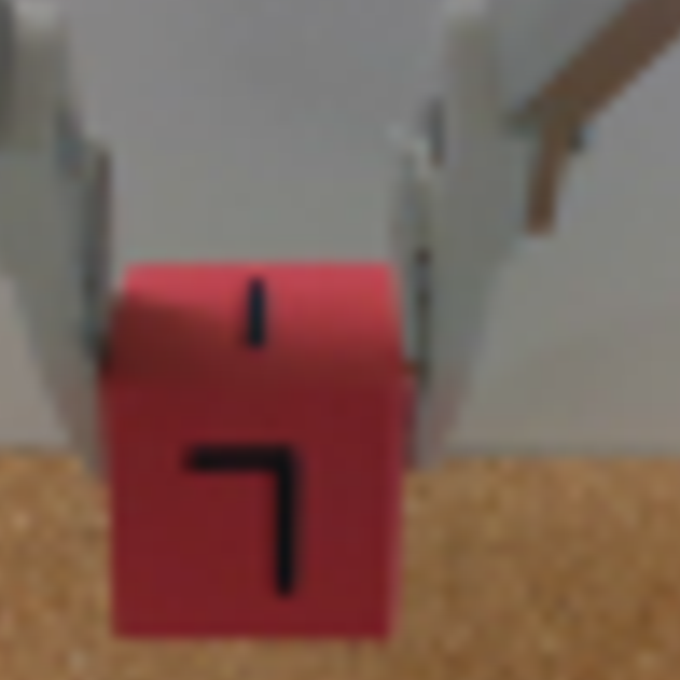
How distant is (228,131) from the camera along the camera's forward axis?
1.265 feet

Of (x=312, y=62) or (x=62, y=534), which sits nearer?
(x=312, y=62)

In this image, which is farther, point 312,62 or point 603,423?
point 603,423

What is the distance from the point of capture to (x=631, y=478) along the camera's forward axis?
1.501ft

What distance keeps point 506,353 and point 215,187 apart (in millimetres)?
103

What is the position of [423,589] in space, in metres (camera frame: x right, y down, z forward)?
(0.024, 0.073, 0.421)

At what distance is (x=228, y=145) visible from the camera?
1.274ft

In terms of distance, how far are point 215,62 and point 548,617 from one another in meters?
0.180

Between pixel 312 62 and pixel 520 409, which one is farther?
pixel 520 409

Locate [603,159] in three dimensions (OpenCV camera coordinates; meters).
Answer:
(0.071, -0.049, 0.396)

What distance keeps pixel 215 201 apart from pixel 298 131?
0.032m

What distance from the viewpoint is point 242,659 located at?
1.314 ft

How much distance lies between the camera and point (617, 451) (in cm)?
46.1

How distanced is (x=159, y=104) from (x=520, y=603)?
0.569ft

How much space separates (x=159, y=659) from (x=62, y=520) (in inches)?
2.44

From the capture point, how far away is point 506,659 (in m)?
0.403

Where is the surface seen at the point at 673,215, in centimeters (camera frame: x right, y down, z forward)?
(9.1, -3.4, 40.5)

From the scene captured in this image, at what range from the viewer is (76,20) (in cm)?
36.6

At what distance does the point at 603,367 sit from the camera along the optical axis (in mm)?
439

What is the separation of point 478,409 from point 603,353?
41mm

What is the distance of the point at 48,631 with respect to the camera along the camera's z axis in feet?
1.334
